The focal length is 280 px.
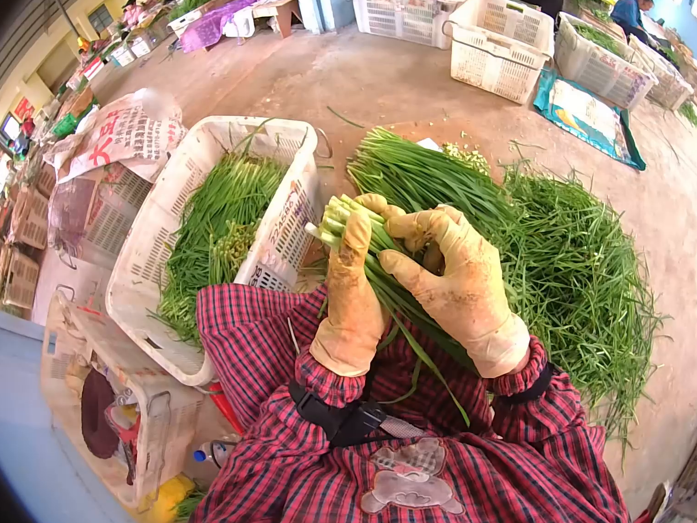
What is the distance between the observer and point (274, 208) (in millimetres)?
580

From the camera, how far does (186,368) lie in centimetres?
52.3

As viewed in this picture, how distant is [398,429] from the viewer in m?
0.325

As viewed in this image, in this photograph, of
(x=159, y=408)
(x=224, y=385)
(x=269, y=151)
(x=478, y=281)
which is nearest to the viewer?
(x=478, y=281)

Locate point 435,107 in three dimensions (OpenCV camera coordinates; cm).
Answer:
(36.9, -67.8, 107.1)

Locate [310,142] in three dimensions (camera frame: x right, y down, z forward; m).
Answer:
(-0.095, -0.286, 0.637)

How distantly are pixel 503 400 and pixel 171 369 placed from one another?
60.7 cm

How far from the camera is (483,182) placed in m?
0.575

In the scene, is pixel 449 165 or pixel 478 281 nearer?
pixel 478 281

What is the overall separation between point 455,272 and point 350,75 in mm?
1409

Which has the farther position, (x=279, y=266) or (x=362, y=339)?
(x=279, y=266)

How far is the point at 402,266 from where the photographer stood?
9.08 inches

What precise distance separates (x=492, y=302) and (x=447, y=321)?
1.58 inches

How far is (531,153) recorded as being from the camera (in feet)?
3.036

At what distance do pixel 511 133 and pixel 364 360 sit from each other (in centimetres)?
117.1

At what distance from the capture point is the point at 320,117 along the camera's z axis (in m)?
1.150

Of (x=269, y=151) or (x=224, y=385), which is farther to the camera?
(x=269, y=151)

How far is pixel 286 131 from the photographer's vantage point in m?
0.681

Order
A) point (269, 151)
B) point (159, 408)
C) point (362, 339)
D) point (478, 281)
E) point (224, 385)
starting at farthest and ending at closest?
point (269, 151) > point (159, 408) > point (224, 385) > point (362, 339) > point (478, 281)

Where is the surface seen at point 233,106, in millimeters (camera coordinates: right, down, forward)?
(-635, -815, 1263)

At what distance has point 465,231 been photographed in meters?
0.211

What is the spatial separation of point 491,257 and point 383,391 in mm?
254

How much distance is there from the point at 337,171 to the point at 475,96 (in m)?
0.908
